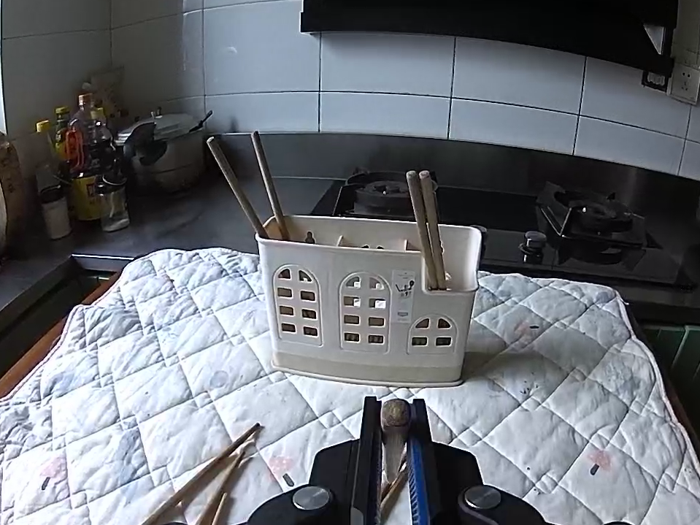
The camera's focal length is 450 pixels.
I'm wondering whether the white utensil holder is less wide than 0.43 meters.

Yes.

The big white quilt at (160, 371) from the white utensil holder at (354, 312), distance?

0.224 meters.

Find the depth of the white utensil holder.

0.397 meters.

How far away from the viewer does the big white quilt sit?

0.430 meters.

